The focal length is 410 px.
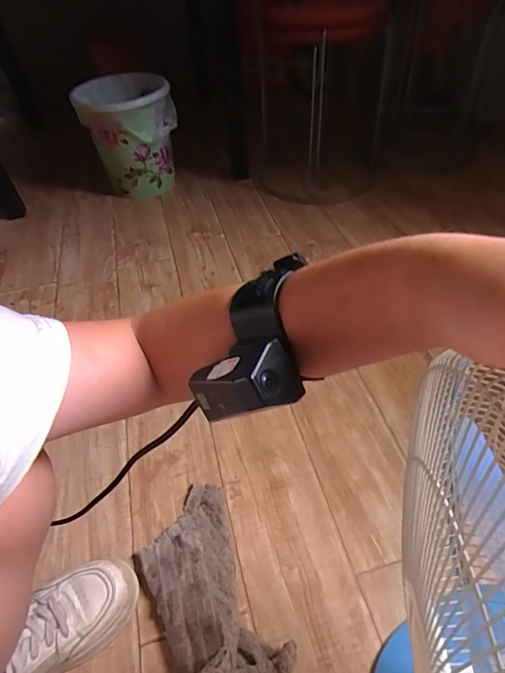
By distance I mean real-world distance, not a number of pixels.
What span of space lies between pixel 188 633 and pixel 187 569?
7.2 centimetres

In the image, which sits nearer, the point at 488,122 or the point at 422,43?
the point at 422,43

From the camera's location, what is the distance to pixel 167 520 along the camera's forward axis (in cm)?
63.2

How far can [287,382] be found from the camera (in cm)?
20.0

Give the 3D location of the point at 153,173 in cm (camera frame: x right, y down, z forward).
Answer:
(-28.8, -47.5, 120.7)

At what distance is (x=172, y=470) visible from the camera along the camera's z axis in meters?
0.684

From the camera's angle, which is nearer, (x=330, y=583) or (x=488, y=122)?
(x=330, y=583)

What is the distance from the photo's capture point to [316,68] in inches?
40.88

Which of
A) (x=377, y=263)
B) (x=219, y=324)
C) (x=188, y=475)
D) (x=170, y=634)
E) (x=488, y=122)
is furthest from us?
(x=488, y=122)

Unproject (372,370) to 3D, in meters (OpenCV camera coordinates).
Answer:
(0.231, 0.065, 0.798)

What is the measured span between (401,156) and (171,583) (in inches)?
51.06

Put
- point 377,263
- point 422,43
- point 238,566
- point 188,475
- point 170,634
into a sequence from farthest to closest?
1. point 422,43
2. point 188,475
3. point 238,566
4. point 170,634
5. point 377,263

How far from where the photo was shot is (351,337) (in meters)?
0.201

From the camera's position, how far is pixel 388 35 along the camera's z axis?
1049mm

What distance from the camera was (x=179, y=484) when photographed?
0.668 metres

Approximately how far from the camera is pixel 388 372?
30.43 inches

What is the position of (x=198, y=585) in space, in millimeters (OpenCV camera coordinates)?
(-72, 332, 553)

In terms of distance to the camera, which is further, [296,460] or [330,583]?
[296,460]

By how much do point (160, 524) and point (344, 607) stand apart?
0.927 ft

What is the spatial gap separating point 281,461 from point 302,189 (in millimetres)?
829

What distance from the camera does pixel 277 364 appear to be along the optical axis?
7.88 inches

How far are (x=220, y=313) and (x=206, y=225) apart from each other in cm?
95.6

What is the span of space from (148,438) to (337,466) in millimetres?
330
